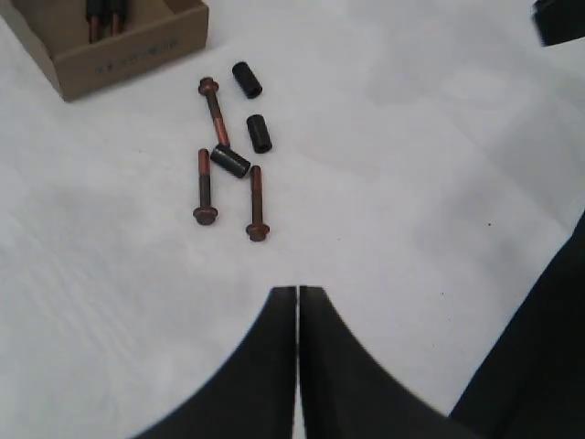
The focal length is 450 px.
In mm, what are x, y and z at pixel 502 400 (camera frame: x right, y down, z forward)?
(171, 164, 372)

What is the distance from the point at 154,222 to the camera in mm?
364

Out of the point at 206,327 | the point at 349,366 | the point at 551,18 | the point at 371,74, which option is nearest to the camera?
the point at 349,366

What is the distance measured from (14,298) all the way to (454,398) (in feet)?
1.11

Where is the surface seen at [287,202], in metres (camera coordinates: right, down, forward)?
(-0.005, 0.002, 0.403)

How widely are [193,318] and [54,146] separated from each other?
0.18m

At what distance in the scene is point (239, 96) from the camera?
442 millimetres

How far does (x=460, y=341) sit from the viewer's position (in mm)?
386

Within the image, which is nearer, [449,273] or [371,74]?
[449,273]

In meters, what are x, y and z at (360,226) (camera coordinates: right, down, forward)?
(0.062, 0.024, 0.412)

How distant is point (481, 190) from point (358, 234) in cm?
15.2

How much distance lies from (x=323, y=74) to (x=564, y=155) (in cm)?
29.3

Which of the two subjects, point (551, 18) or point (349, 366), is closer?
point (349, 366)

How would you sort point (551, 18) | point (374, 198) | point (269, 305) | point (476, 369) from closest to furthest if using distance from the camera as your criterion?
point (269, 305) < point (551, 18) < point (476, 369) < point (374, 198)

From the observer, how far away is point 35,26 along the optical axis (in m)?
0.42

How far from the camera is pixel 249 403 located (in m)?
0.07

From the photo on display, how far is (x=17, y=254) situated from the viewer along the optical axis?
0.33 m

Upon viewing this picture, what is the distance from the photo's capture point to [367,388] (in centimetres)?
7.2

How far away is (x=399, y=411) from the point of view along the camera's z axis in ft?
0.21

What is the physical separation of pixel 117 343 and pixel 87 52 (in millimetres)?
225

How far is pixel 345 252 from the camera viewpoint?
1.297 ft

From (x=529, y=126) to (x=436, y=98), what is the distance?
0.12 metres

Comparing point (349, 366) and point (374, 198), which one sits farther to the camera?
point (374, 198)
